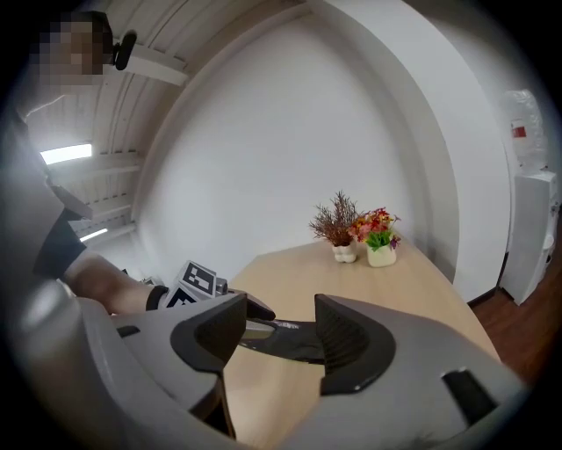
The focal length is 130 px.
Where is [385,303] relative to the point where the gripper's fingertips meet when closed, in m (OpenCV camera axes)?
(0.270, 0.147, 0.150)

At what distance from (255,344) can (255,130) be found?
3.924ft

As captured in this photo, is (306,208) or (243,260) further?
(243,260)

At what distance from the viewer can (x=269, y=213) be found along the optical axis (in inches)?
40.15

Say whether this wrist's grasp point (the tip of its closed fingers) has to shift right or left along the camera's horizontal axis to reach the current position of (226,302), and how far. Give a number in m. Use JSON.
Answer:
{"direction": "left", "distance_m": 0.034}

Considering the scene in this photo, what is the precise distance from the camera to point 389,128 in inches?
21.93

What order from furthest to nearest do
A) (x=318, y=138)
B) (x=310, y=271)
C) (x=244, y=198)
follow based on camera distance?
(x=244, y=198)
(x=318, y=138)
(x=310, y=271)

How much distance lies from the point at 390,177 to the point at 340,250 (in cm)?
58.3

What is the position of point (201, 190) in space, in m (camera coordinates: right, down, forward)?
(-0.823, -0.352, 1.209)

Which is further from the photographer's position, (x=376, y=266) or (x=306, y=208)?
(x=306, y=208)

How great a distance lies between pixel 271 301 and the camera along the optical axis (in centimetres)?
47.1

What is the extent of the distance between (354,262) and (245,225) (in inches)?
35.41

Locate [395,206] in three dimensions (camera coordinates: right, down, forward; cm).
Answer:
(70.4, -11.6, 67.3)

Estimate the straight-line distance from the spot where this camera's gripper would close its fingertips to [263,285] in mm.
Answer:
580

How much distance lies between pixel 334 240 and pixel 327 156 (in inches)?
21.85

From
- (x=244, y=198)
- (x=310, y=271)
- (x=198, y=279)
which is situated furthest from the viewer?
(x=244, y=198)

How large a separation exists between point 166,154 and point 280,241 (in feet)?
6.101

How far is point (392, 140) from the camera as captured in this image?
1.881 ft

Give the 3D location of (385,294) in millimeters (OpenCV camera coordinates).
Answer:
(279, 190, 282)

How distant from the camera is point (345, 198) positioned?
78.8cm

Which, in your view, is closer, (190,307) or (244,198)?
(190,307)

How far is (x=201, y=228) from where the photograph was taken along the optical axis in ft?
4.481

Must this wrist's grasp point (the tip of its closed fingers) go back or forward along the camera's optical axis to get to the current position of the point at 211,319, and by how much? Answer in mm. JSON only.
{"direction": "back", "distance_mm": 48}

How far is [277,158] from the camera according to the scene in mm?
877

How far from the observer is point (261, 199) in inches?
39.69

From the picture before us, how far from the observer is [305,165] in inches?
32.50

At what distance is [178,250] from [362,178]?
2.432m
